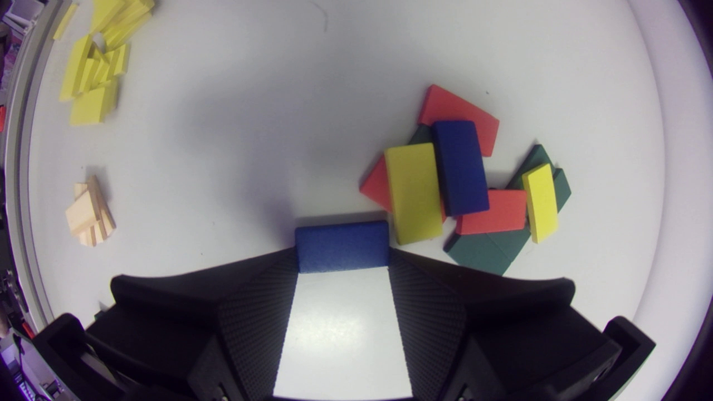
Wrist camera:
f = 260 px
In this image, which is closer: the yellow brick at 413,192 or the single blue brick at 341,245? Answer: The yellow brick.
Along whichever side is longest, how long is the yellow brick at 413,192? Answer: 4.2 cm.
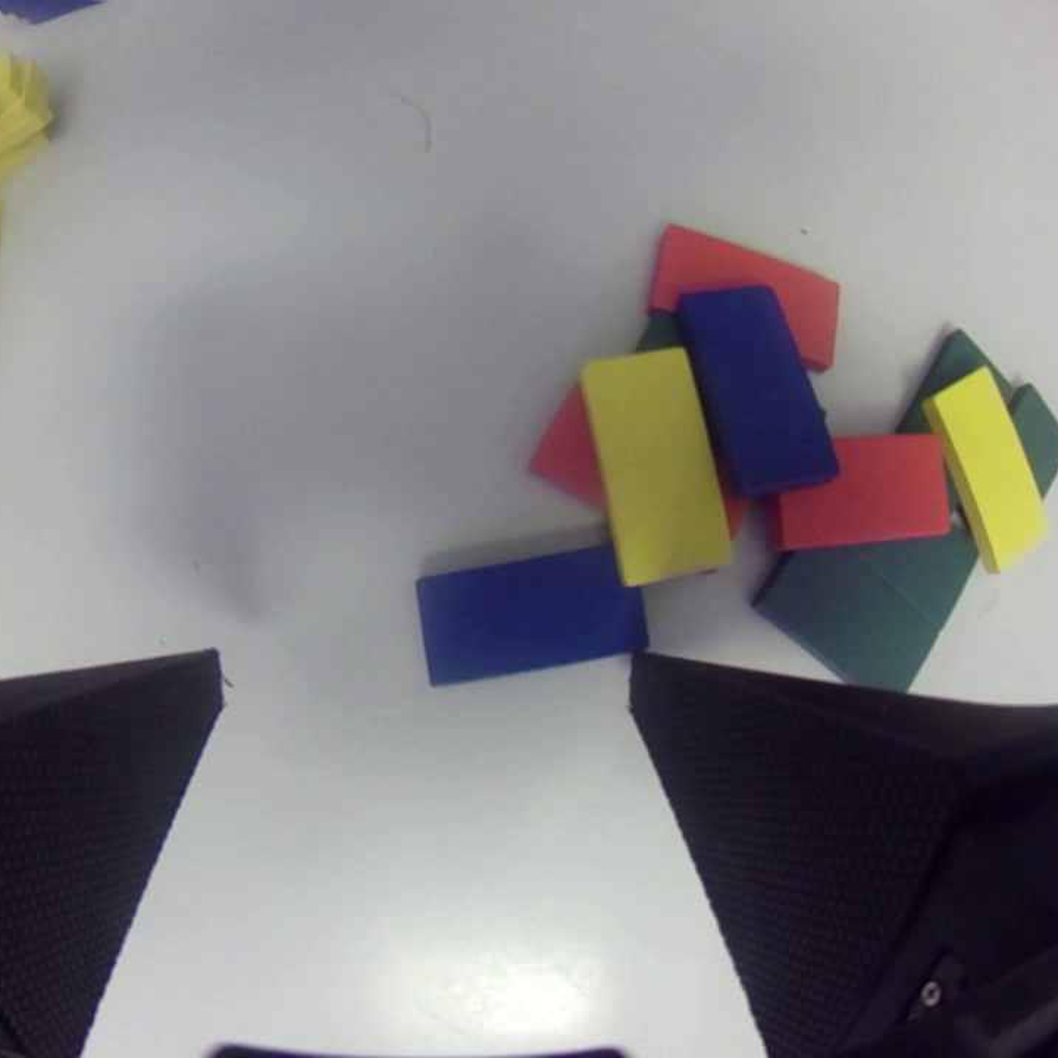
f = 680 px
Along whichever side is longest, how long is the blue brick at 532,609? Answer: 4.2 cm.
